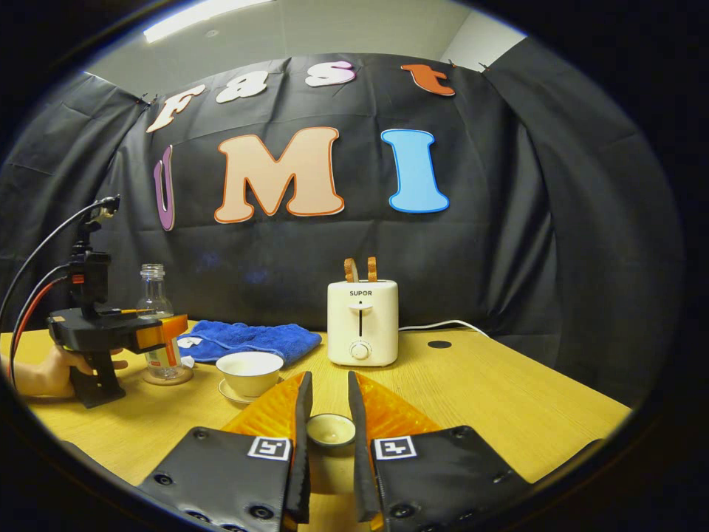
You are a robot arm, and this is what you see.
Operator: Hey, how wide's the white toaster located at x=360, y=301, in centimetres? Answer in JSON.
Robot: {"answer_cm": 12.3}
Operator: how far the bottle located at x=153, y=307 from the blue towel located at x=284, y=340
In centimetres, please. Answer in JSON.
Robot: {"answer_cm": 25.6}
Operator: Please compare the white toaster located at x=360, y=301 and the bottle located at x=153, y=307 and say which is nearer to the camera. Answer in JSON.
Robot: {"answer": "bottle"}
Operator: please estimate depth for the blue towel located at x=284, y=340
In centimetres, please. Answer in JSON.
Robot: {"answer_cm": 43.6}
